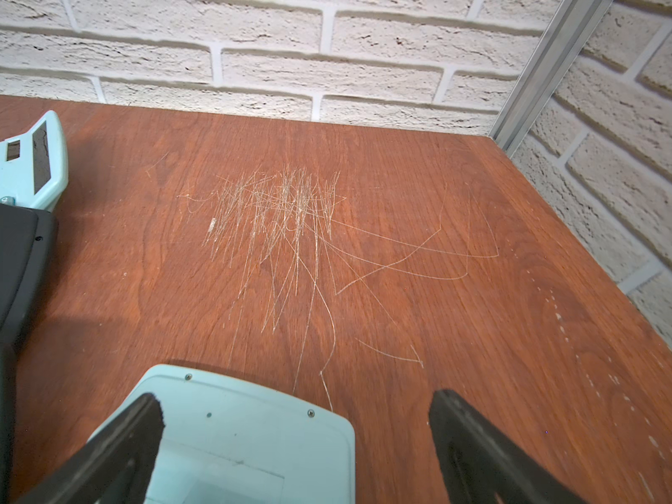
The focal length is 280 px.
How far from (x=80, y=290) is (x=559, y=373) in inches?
12.76

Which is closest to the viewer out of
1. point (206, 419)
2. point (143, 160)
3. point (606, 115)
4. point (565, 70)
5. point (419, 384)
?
point (206, 419)

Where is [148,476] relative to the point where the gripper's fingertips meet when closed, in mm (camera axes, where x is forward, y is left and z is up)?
(-17, 43, -13)

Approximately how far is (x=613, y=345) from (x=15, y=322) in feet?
1.28

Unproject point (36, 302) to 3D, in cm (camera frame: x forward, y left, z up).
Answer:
(15.4, 18.8, -3.0)

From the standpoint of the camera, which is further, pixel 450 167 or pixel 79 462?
pixel 450 167

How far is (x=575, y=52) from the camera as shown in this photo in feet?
1.24

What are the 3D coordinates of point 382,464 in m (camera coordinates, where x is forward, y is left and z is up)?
(0.151, -0.023, -0.101)

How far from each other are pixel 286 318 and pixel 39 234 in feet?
0.58

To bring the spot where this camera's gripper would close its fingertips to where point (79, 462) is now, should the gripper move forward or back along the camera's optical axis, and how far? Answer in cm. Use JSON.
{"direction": "back", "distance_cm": 3.6}

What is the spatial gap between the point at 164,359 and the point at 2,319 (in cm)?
9.3

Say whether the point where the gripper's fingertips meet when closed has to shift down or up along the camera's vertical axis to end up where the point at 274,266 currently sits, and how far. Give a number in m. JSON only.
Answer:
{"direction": "up", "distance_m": 0.039}

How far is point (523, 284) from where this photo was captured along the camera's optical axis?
9.98 inches

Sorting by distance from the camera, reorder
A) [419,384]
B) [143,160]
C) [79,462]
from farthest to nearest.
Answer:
[143,160], [419,384], [79,462]

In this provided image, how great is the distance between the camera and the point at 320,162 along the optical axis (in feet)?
1.05

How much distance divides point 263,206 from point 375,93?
273 millimetres

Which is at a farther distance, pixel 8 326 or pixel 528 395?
pixel 528 395

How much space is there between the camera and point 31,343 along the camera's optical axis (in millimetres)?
147

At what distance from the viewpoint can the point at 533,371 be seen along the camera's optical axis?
0.668ft

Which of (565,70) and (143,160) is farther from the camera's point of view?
(565,70)

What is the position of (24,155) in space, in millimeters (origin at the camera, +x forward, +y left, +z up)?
(206, 267, 77)

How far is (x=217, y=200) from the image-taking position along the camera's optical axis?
0.825ft

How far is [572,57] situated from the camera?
0.38 metres

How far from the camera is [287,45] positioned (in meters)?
0.37

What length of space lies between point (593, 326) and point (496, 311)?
0.07 metres

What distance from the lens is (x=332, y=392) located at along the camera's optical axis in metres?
0.17

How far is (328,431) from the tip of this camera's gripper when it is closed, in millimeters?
61
